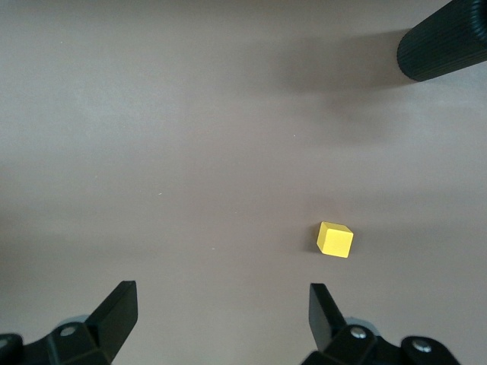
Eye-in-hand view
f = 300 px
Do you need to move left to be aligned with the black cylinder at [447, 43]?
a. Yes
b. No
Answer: b
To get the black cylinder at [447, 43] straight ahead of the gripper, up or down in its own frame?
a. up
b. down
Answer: a
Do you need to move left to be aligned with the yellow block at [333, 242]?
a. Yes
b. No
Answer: b
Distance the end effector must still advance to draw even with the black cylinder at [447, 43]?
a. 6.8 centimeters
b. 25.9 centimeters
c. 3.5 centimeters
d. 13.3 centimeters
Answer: b
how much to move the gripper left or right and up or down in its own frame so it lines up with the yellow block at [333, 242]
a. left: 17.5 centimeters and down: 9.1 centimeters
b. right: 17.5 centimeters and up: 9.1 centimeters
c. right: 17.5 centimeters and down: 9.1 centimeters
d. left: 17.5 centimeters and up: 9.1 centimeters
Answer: c
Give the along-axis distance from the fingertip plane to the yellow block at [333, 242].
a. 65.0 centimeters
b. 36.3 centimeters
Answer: b
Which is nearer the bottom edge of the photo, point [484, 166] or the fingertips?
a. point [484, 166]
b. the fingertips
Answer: b
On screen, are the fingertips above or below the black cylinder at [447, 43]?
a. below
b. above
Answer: a
